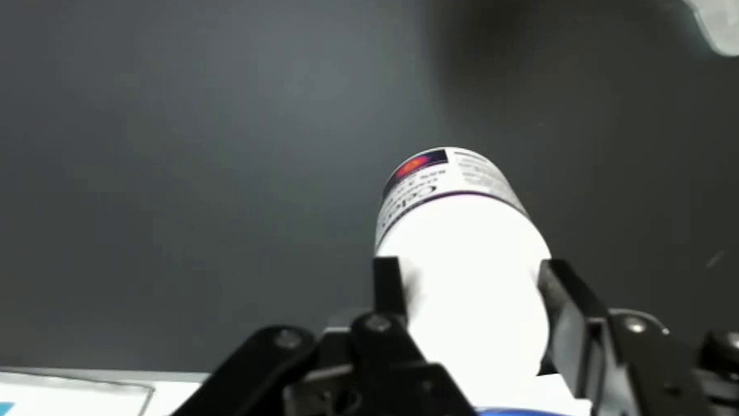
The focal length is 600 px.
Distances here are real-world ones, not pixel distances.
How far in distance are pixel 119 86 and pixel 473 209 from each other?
0.272 metres

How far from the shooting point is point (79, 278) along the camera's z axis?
43.8 centimetres

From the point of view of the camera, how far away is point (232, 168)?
38.5 cm

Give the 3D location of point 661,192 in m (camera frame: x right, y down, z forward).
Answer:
(0.178, -0.010, 0.368)

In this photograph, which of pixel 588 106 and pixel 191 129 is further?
pixel 191 129

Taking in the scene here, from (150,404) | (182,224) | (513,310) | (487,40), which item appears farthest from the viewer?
(150,404)

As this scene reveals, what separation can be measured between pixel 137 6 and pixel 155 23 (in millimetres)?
13

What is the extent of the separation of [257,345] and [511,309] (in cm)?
7.4

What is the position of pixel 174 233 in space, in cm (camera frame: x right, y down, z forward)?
(-13.4, 1.8, 41.3)

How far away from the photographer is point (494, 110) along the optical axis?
35.3cm

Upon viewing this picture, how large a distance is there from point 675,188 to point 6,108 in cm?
41.6

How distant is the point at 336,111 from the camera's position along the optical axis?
361 millimetres

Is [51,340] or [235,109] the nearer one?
[235,109]

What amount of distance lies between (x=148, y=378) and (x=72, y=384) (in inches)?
2.76

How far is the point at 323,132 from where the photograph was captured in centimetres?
36.8

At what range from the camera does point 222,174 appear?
388mm

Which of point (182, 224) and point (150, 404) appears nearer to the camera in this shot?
point (182, 224)

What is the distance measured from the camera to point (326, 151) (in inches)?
14.71

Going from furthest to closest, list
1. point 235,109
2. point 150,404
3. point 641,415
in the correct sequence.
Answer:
point 150,404 > point 235,109 > point 641,415

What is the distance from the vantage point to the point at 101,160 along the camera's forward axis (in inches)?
15.32

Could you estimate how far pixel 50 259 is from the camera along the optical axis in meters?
0.431

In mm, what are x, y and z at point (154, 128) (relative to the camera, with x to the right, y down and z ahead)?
(-134, -50, 376)

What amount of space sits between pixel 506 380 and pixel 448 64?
22.3cm
